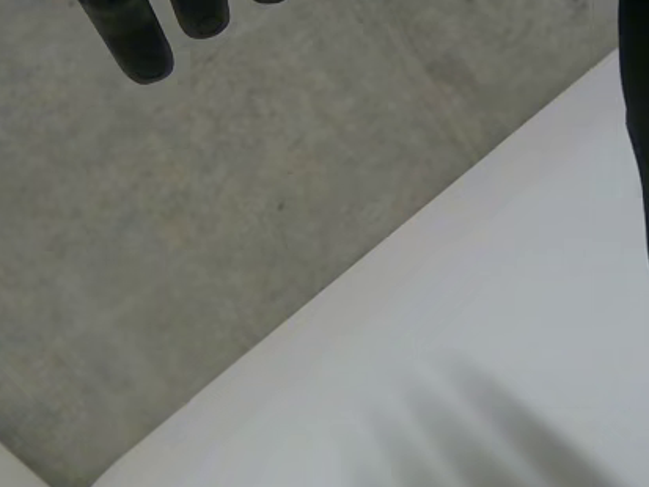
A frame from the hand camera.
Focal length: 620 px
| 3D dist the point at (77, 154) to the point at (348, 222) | 0.277 m |
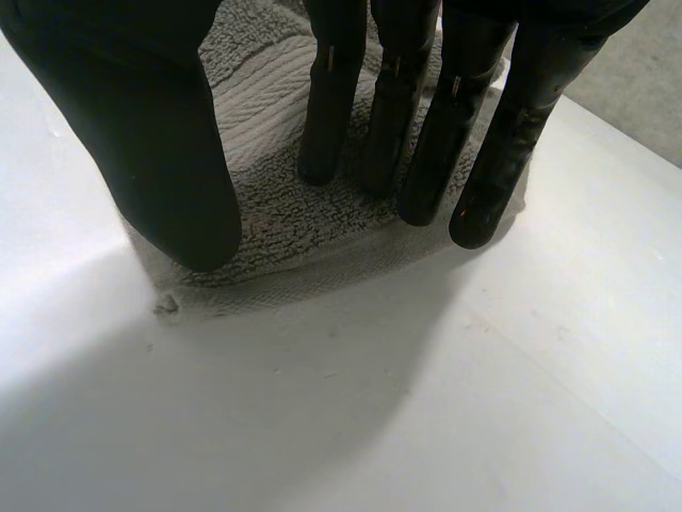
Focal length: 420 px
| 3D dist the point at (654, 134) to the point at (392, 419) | 0.558 m |
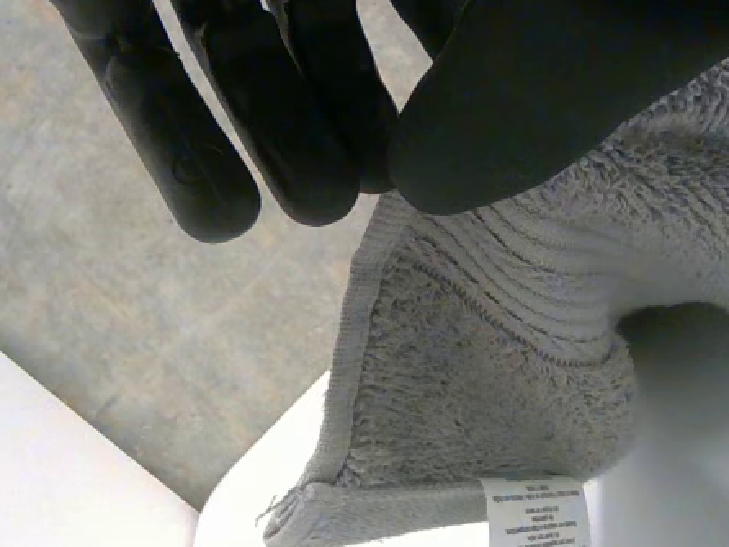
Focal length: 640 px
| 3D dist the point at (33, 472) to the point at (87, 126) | 0.308 m |
